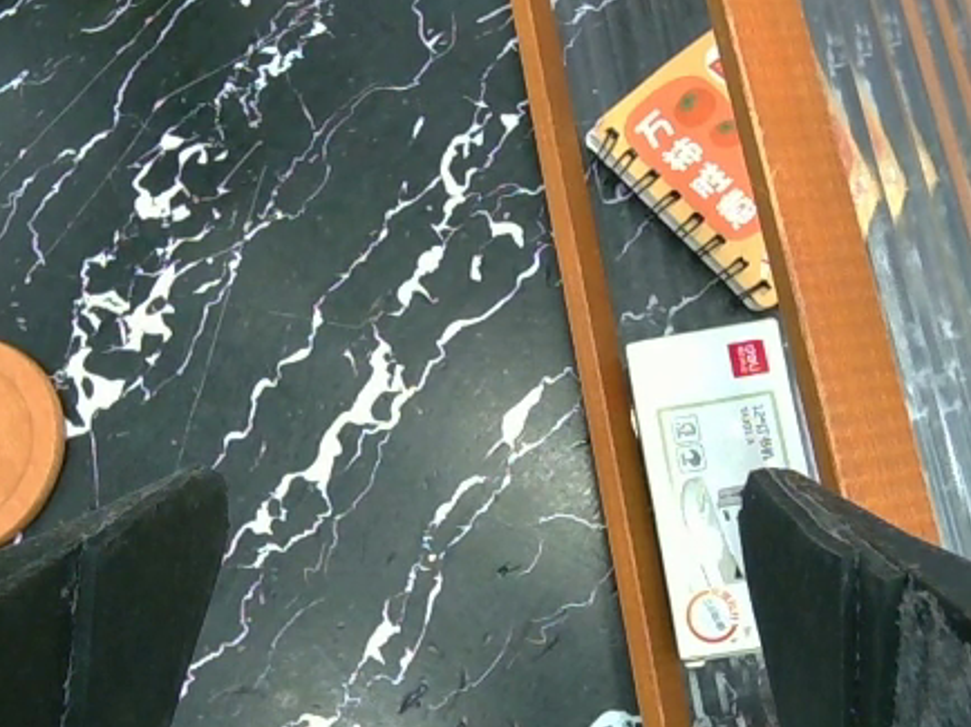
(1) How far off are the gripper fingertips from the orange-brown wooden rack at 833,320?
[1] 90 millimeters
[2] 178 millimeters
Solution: 1
